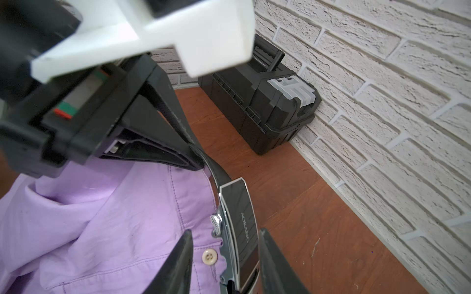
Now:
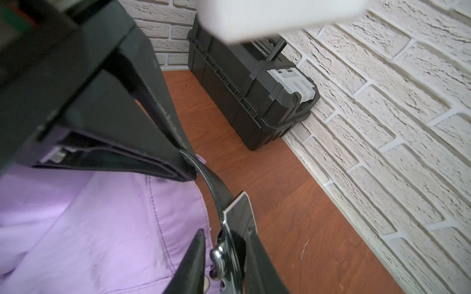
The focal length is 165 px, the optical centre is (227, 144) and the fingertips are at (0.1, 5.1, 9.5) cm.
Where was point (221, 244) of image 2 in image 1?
[218, 211]
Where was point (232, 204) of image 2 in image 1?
[228, 183]
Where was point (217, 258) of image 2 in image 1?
[215, 221]
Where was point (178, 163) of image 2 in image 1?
[188, 153]
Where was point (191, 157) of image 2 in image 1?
[197, 149]
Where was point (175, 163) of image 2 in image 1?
[185, 152]
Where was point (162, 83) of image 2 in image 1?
[174, 99]
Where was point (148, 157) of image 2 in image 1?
[167, 147]
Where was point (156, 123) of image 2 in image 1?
[171, 125]
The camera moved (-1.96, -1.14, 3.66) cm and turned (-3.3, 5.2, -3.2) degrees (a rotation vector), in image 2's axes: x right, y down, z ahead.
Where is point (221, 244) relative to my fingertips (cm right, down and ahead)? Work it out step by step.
In image 1: (218, 211)
Lens distortion: small
Corrected for the turn = (218, 211) rotated by (3.3, -5.2, 3.2) degrees = (200, 200)
Parallax in y = 200 − 244 = -44 px
Pixels from centre = 200 − 144 = 56 px
Depth = (focal length × move down − pixels from centre × move ahead) / parallax = (165 × (-1.14) − 56 × 3.66) / (-44) = (-188.1 − 204.96) / (-44) = -393.06 / (-44) = 8.9 cm
Right of the camera ≈ -0.3 cm
Down from the camera ≈ 5.1 cm
Offset = (right, down, depth) − fingertips = (-0.3, 5.1, 8.9) − (0.1, 5.1, 9.5) = (-0.4, 0.0, -0.6) cm
Between the fingers? yes
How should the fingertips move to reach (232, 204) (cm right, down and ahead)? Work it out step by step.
In image 1: (228, 183)
Lens distortion: small
Corrected for the turn = (228, 183) rotated by (3.3, -5.2, 3.2) degrees = (211, 173)
Parallax in y = 173 − 204 = -31 px
Pixels from centre = 173 − 144 = 29 px
Depth = (focal length × move down − pixels from centre × move ahead) / parallax = (165 × (-1.14) − 29 × 3.66) / (-31) = (-188.1 − 106.14) / (-31) = -294.24 / (-31) = 9.5 cm
Right of the camera ≈ 0.3 cm
Down from the camera ≈ 3.2 cm
Offset = (right, down, depth) − fingertips = (0.3, 3.2, 9.5) − (0.1, 5.1, 9.5) = (0.2, -1.9, 0.0) cm
Between the fingers? maybe
